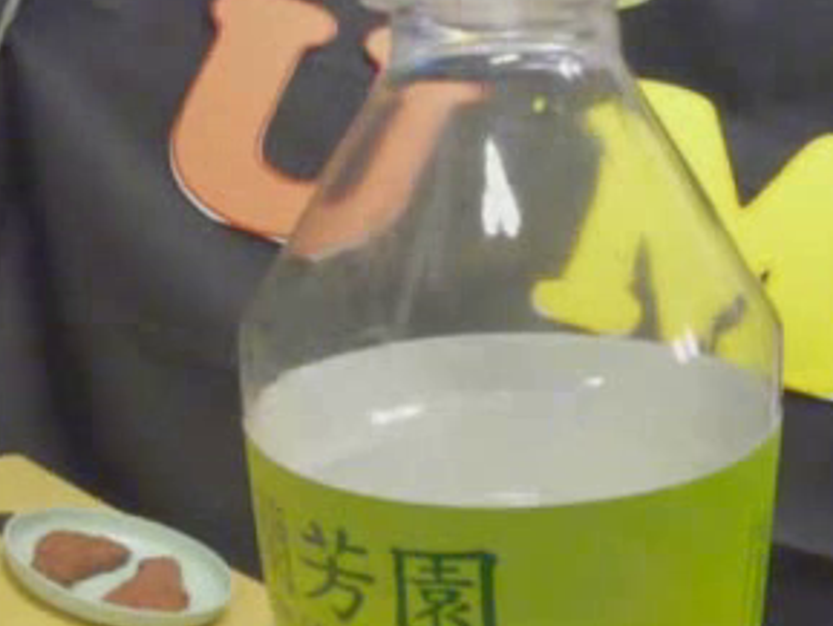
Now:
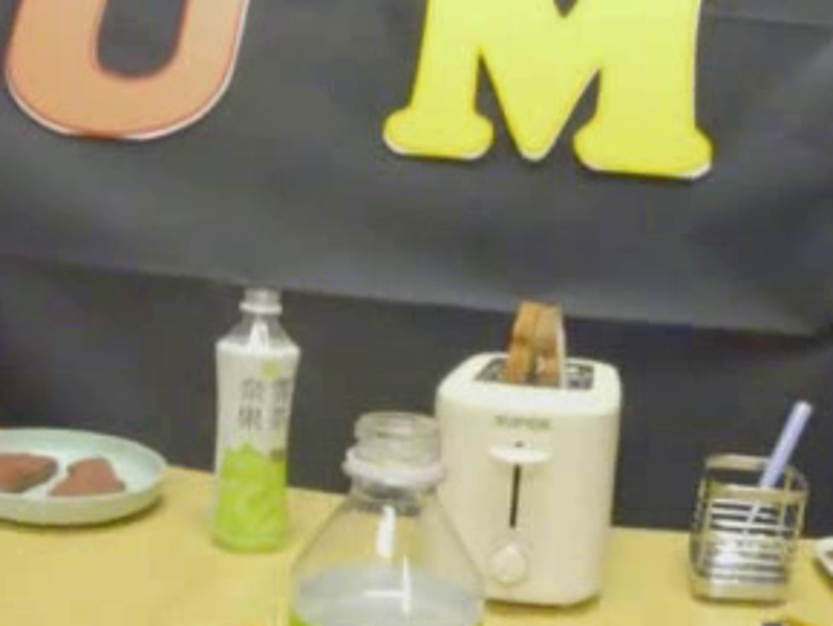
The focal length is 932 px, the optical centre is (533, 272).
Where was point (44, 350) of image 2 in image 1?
[148, 428]
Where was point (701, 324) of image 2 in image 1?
[807, 547]
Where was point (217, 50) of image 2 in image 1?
[383, 170]
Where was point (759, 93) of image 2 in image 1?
out of view
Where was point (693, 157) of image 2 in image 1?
out of view
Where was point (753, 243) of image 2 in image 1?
out of view
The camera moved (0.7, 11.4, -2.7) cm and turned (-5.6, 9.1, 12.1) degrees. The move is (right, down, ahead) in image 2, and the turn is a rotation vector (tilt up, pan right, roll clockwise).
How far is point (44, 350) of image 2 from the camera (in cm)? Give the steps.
Same point in image 1: (148, 428)
Lens distortion: too large to triangulate
Depth by eye ≈ 91.2 cm
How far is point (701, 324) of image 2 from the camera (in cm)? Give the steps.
Same point in image 1: (807, 547)
Lens distortion: too large to triangulate
Depth by eye ≈ 91.1 cm
